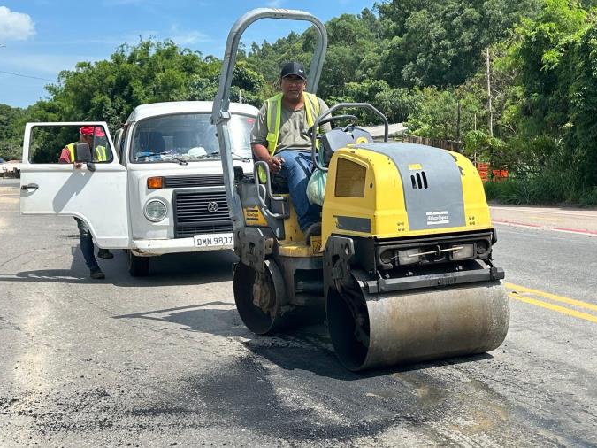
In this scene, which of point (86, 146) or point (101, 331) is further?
point (86, 146)

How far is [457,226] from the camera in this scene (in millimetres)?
4907

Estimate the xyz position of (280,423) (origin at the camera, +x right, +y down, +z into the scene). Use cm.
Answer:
(-10, 112, 427)

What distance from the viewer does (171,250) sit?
9.04m

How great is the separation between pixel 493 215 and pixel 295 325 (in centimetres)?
1332

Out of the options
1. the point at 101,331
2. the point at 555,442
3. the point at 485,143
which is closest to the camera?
the point at 555,442

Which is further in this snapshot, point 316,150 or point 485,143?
point 485,143

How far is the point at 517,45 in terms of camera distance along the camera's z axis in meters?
24.5

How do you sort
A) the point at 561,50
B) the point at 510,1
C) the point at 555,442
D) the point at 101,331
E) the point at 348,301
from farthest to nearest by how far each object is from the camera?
the point at 510,1 > the point at 561,50 > the point at 101,331 > the point at 348,301 > the point at 555,442

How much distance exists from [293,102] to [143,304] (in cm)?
293

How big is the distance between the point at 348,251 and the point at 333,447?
137cm

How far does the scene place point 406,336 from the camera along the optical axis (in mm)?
4788

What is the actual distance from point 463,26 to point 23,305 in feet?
182

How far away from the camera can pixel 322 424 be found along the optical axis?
4.21m

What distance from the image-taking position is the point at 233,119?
985cm

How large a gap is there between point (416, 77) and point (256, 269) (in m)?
56.7

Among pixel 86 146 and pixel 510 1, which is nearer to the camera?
pixel 86 146

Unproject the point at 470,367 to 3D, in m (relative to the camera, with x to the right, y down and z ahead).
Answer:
(1.16, 0.98, 5.13)

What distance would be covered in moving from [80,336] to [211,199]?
2.99 meters

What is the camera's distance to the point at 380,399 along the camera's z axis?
4570 mm

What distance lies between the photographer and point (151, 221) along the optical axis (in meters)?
9.11

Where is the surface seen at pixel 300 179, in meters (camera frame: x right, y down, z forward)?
(0.01, -0.34, 5.81)

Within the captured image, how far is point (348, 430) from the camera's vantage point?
410 cm
